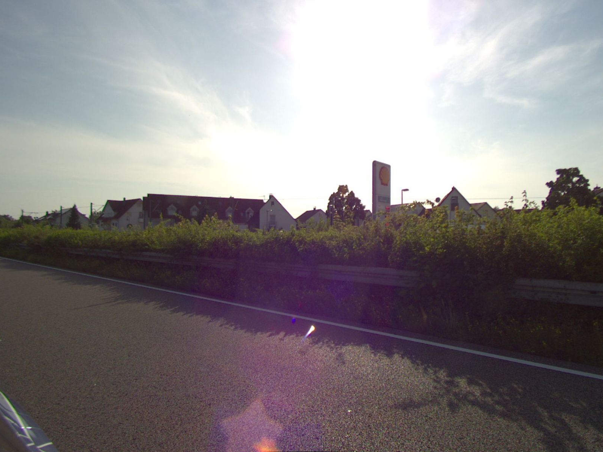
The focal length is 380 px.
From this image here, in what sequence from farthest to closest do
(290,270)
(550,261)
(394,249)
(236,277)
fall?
(236,277) → (290,270) → (394,249) → (550,261)

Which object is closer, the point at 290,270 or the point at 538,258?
the point at 538,258

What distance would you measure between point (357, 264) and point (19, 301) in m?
7.41

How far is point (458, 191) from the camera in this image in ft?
183

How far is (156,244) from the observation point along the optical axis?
1185 centimetres

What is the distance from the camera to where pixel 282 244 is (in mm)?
8317

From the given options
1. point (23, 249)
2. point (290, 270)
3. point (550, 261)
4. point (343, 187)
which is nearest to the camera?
point (550, 261)

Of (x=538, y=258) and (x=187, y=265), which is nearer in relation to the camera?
(x=538, y=258)

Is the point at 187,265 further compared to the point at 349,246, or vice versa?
the point at 187,265

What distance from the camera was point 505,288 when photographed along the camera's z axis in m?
5.11

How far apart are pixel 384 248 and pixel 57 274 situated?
12667 mm

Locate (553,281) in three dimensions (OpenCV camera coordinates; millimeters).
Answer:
(3280, 702, 4796)

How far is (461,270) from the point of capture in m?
5.63

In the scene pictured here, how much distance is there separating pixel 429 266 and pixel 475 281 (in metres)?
0.76

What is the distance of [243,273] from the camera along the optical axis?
910 cm

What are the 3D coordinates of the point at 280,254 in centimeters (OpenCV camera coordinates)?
(-43, 59, 800)

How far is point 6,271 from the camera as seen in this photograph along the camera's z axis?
604 inches

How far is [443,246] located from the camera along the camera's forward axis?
5.70 meters

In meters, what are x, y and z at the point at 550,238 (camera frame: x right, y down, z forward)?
(3.32, 0.16, 4.92)

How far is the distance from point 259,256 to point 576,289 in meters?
5.80

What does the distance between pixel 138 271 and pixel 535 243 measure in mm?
11087

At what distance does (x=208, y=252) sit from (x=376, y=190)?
18734 millimetres

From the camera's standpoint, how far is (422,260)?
6154 mm
